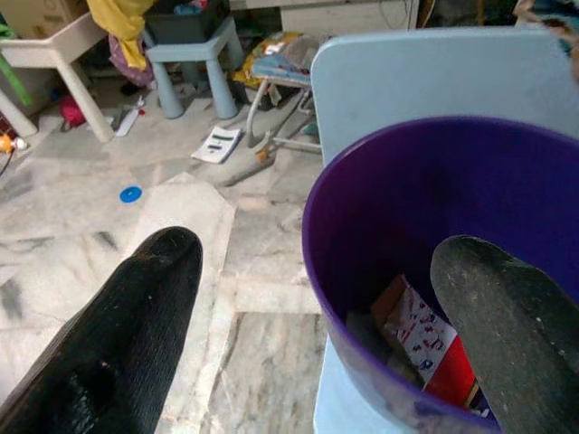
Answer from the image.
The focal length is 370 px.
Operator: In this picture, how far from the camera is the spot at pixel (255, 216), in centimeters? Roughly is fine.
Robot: 112 centimeters
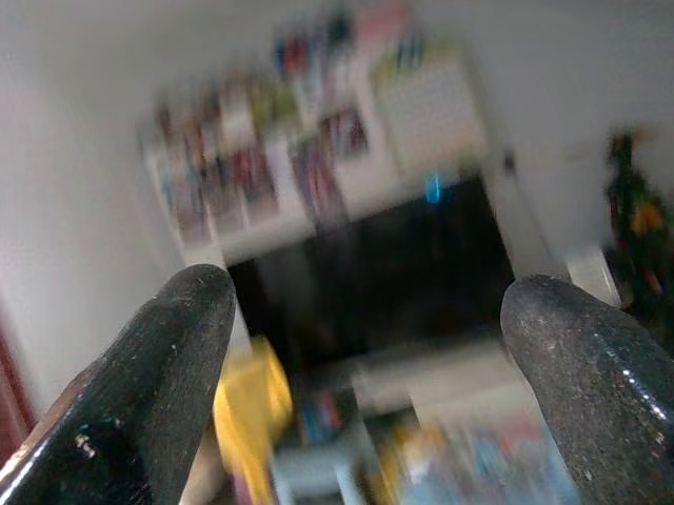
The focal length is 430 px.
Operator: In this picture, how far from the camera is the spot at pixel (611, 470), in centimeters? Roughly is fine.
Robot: 7 centimeters
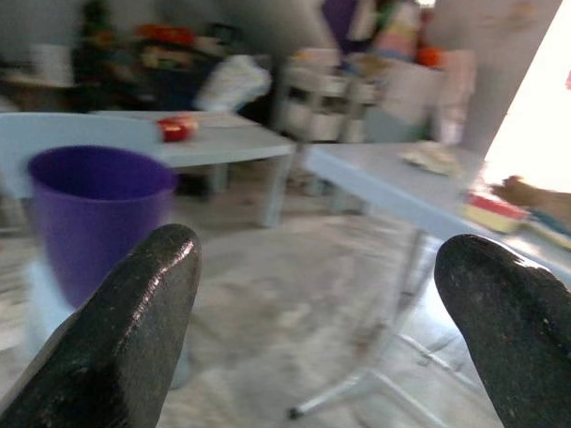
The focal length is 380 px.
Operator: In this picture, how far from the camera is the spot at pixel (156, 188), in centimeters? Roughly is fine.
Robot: 88 centimeters
